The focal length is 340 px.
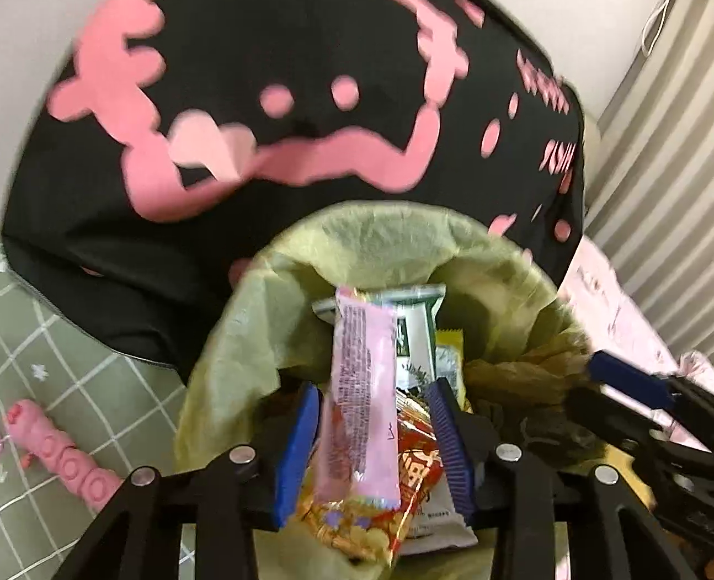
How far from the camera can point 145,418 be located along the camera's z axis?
0.647 ft

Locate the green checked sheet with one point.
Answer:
[44,354]

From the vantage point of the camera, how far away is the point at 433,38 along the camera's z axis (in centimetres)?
21.9

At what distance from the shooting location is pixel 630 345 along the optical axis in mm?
918

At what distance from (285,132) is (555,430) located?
0.245m

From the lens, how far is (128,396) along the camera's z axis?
195 millimetres

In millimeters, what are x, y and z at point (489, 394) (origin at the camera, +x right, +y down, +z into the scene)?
(89, 70, 208)

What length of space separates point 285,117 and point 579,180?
2.604ft

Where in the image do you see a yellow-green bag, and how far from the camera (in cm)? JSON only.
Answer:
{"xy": [376, 227], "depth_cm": 18.8}

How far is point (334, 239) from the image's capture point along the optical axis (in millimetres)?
179

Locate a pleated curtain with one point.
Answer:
[707,150]

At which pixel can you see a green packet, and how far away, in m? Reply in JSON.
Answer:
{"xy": [420, 321], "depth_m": 0.205}

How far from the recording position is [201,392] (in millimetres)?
119

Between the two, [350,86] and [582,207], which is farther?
[582,207]

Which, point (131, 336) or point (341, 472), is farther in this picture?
point (131, 336)

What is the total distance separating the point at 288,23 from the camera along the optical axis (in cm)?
16.5

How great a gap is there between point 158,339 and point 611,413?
26.2 cm

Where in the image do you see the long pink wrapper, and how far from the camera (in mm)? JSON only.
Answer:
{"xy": [365, 387], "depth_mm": 147}

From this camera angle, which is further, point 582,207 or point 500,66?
point 582,207

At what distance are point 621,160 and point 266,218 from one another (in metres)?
1.827

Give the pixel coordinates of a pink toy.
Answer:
[67,453]

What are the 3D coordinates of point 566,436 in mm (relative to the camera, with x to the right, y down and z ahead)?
(122, 84, 156)

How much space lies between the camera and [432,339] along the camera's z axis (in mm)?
199
